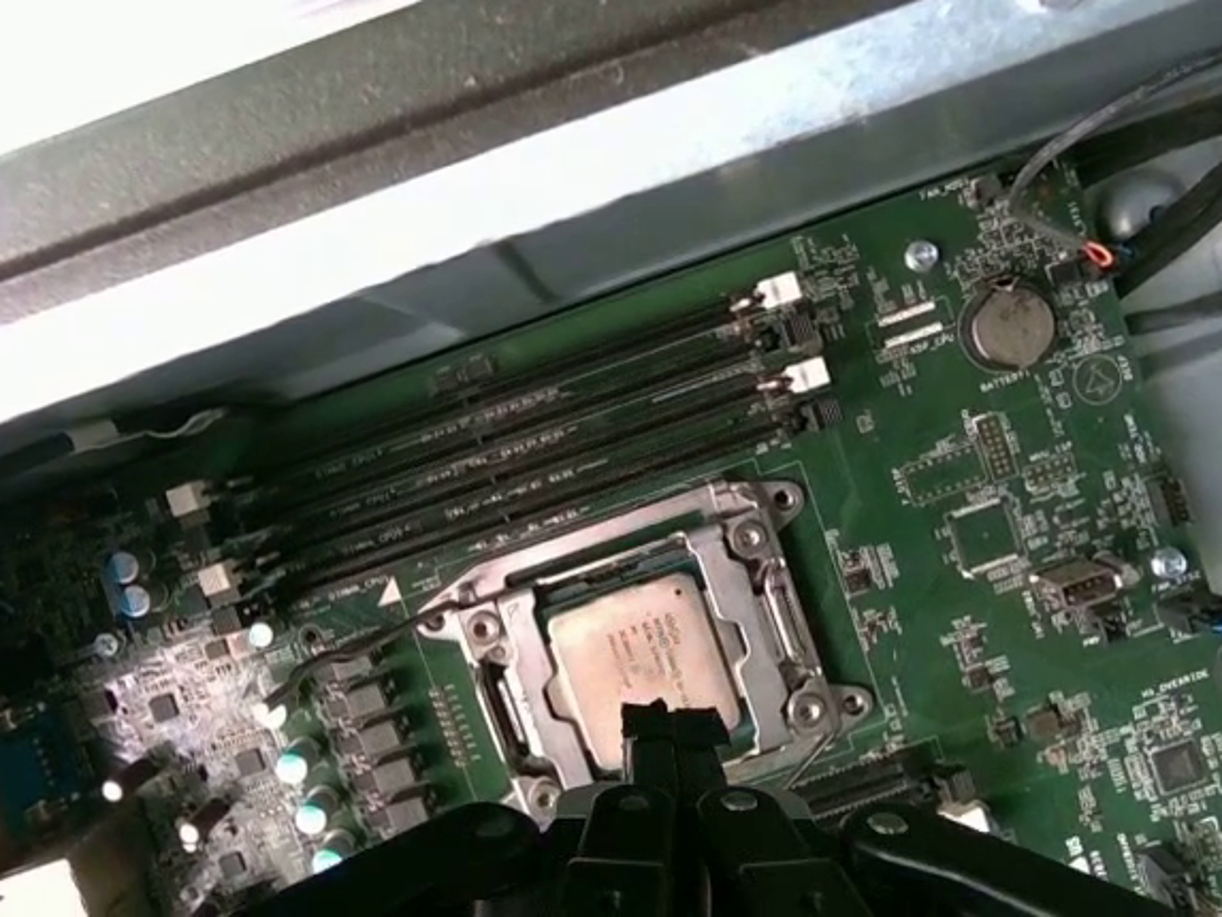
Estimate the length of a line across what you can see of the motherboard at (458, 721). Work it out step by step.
Actual size ≈ 29.8 cm
Opposite edges: (26, 840), (1191, 521)
Apparent size = √((1191 − 26)² + (840 − 521)²) = 1208 px
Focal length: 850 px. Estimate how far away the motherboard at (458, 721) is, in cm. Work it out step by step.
Distance from the camera = focal length × actual size / apparent size = 850 × 29.8 / 1208 = 21.0 cm
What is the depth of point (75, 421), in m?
0.16
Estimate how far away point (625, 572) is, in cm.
21.1
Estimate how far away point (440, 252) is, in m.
0.06
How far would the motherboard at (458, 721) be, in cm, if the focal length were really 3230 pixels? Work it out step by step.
Distance from the camera = focal length × actual size / apparent size = 3230 × 29.8 / 1208 = 79.7 cm
